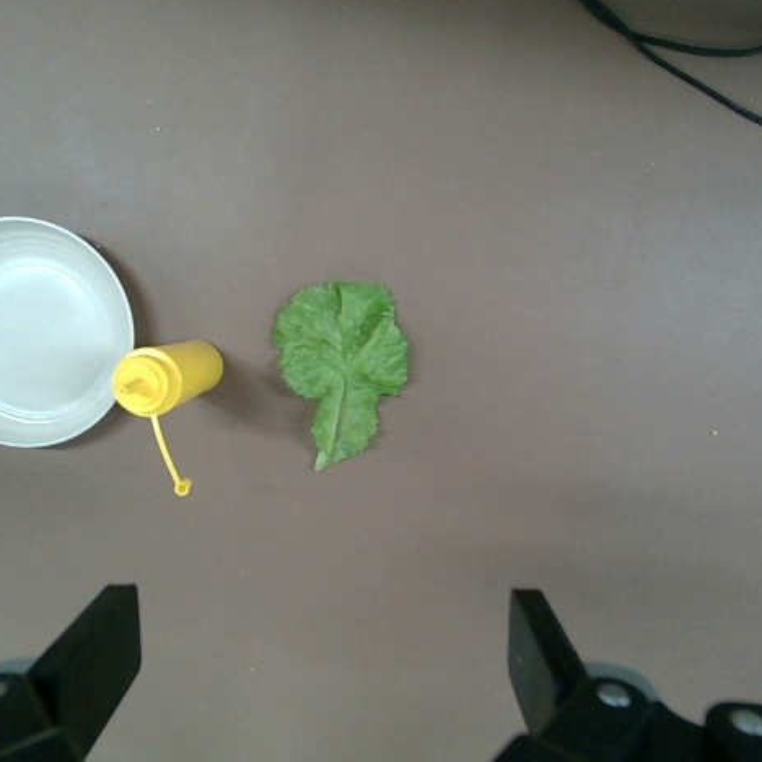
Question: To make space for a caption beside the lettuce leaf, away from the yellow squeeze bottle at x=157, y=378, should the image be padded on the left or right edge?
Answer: Right.

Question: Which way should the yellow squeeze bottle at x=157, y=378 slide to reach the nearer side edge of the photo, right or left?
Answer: Left.

